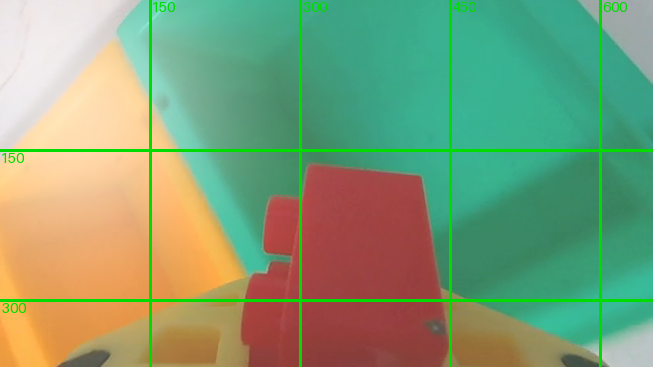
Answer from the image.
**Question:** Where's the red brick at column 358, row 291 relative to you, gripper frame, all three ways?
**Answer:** Right 0.3 centimetres, then up 2.8 centimetres, then back 2.4 centimetres.

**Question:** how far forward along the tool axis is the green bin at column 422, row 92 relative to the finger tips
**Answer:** Approx. 11.7 centimetres.

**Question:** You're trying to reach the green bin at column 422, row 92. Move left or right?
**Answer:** Right.

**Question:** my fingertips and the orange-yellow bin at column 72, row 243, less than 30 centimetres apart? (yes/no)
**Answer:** Yes.

